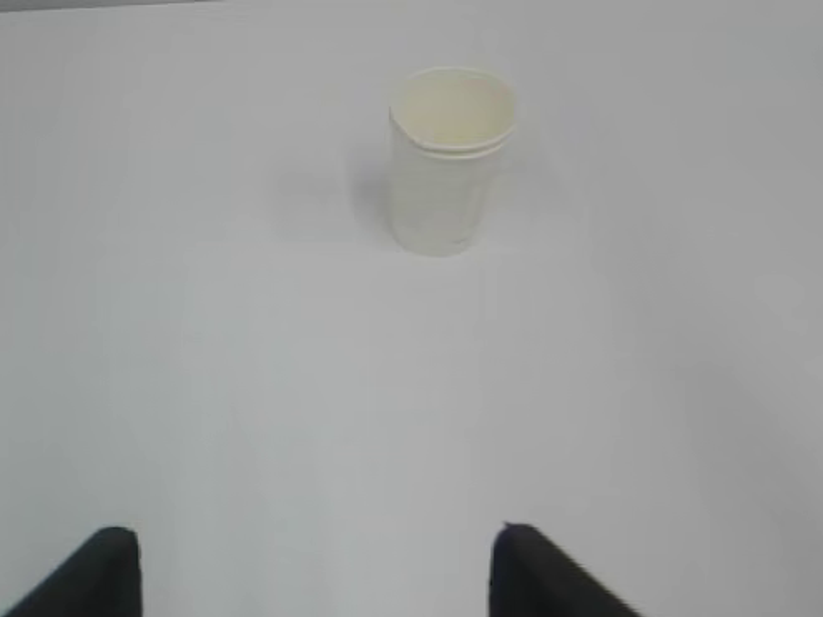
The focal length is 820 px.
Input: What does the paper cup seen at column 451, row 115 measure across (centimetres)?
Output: 5.7 cm
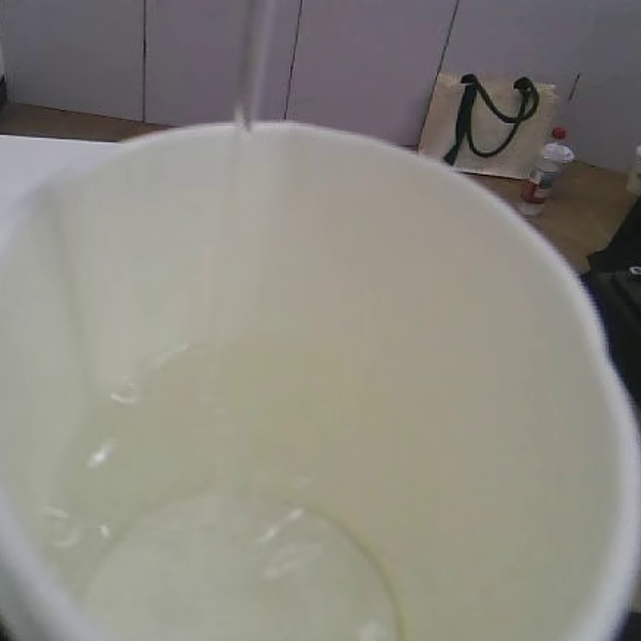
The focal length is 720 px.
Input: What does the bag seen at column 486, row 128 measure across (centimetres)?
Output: 33.2 cm
